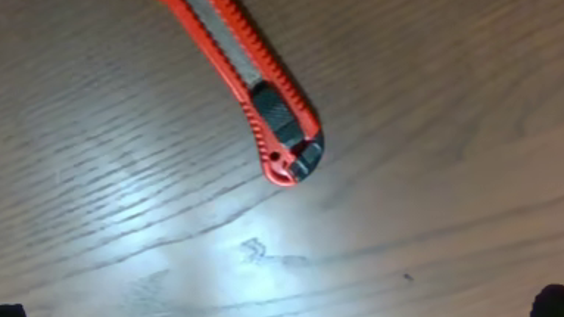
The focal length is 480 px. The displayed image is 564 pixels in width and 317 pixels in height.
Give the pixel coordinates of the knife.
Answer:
(223, 44)

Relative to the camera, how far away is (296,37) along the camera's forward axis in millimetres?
229

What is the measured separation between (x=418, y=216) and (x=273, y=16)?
0.477 ft

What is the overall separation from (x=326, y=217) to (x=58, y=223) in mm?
149

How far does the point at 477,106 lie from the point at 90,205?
214 millimetres

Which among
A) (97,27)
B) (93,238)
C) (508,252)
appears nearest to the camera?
(97,27)

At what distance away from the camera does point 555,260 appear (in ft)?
1.044

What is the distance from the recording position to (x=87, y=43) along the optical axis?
217mm

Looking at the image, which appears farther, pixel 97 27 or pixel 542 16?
pixel 542 16

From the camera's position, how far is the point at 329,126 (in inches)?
9.91

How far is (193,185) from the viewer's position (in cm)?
25.5

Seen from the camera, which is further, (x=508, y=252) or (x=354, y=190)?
(x=508, y=252)

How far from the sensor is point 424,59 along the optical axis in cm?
24.4

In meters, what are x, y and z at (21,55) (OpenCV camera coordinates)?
(-0.120, -0.047, 0.214)

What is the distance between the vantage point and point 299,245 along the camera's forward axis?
11.15 inches

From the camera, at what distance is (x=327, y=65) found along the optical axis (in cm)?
23.8

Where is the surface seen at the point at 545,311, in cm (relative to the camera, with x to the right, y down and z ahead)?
(4.9, 2.8, 8.9)

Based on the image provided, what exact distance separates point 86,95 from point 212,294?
140mm
